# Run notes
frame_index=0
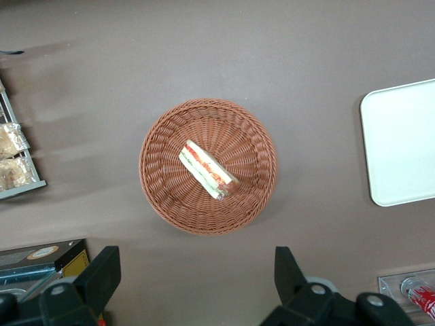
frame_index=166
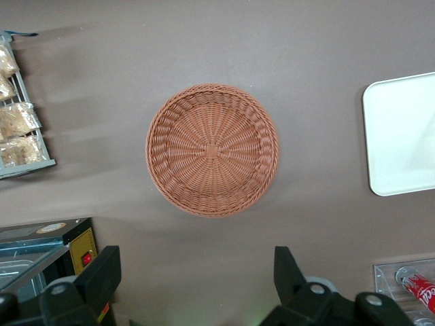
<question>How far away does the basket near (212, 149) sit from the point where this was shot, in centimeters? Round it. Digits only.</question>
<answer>62</answer>
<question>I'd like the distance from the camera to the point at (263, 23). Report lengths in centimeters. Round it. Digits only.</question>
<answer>58</answer>
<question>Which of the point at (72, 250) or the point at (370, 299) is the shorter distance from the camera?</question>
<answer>point at (370, 299)</answer>
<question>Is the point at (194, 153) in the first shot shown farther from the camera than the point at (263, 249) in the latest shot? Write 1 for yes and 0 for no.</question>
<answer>0</answer>
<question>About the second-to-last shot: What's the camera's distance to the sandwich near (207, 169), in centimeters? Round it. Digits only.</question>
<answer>52</answer>
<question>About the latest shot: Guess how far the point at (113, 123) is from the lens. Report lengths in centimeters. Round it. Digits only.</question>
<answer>63</answer>
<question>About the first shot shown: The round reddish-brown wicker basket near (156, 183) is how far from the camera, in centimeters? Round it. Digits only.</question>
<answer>59</answer>
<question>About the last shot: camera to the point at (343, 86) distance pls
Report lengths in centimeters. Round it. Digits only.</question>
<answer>59</answer>
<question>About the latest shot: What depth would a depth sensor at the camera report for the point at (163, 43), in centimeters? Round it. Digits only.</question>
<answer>60</answer>
